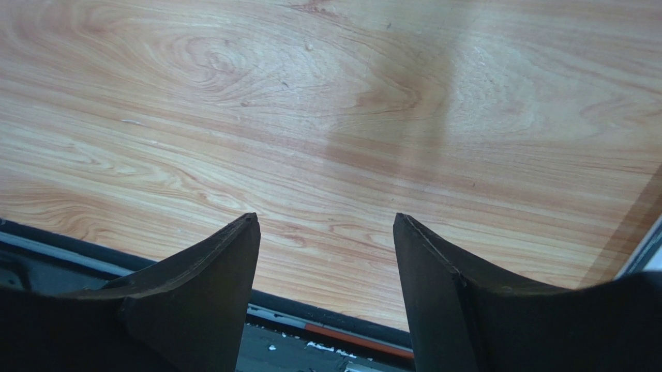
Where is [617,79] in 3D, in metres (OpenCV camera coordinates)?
(0.134, -0.048, 0.152)

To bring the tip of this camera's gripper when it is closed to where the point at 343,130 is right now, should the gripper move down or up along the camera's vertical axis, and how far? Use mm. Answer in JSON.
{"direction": "up", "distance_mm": 48}

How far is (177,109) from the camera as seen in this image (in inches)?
8.17

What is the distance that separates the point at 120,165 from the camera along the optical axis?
0.24 m

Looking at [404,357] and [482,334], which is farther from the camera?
[404,357]

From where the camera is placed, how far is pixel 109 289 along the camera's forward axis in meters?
0.07

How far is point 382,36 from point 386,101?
0.105 feet

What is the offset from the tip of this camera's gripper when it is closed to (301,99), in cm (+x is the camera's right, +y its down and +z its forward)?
(-1.4, -6.5, 3.9)

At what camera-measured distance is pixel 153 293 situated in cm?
6.5

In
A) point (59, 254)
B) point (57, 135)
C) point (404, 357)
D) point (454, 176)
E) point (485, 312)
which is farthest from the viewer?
point (59, 254)

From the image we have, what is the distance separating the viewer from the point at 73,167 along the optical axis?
248 millimetres

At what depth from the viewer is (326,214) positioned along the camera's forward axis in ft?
0.71

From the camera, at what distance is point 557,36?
0.15m

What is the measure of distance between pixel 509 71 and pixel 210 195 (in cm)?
19.4

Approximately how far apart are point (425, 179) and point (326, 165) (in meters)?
0.06

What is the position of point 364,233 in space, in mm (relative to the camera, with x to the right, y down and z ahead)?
(25, 32, 217)

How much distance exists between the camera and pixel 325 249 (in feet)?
0.75

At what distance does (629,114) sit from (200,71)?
223 mm

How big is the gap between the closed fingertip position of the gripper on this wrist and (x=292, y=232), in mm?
85

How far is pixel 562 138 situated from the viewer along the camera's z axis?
16.7 centimetres

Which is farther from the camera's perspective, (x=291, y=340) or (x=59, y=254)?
(x=59, y=254)

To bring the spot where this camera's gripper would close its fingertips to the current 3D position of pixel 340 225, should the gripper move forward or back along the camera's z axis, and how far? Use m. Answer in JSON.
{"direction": "forward", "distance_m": 0.069}

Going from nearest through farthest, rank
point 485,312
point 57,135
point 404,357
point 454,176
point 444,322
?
1. point 485,312
2. point 444,322
3. point 454,176
4. point 57,135
5. point 404,357

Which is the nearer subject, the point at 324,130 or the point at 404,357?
the point at 324,130

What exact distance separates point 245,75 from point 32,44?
14.5 cm

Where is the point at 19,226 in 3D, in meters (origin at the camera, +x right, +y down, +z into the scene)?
(-0.278, 0.038, 0.298)

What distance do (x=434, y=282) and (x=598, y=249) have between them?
15.7 cm
